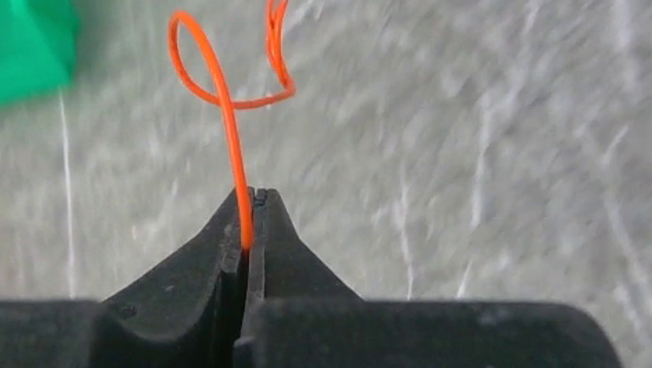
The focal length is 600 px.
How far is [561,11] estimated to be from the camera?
38.7cm

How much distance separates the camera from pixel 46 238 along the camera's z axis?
419 mm

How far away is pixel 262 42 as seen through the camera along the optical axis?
1.353 feet

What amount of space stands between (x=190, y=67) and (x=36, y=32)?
0.105 meters

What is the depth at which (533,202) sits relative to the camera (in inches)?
14.82

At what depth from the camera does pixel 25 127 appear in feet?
1.415

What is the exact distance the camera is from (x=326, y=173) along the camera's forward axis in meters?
0.396

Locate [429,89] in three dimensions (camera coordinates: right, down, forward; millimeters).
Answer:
(67, -62, 393)

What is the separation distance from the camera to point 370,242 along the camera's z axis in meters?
0.387

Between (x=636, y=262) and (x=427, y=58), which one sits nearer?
(x=636, y=262)

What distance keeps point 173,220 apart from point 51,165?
0.345ft

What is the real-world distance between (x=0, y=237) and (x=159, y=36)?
7.36 inches

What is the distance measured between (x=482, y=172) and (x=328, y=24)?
14.1cm

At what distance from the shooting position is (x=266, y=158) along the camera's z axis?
0.403 metres

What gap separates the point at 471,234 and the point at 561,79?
11.2cm

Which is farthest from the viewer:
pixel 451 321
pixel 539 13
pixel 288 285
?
pixel 539 13

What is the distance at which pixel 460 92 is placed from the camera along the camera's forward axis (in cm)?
39.0

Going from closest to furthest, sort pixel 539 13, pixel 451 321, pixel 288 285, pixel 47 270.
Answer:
pixel 451 321, pixel 288 285, pixel 539 13, pixel 47 270

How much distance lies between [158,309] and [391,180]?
0.320m

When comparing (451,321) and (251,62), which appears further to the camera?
(251,62)

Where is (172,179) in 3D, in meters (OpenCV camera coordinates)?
(-0.107, -0.004, 0.410)

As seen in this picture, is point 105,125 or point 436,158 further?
point 105,125

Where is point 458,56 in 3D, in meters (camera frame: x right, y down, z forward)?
(0.086, -0.084, 0.393)
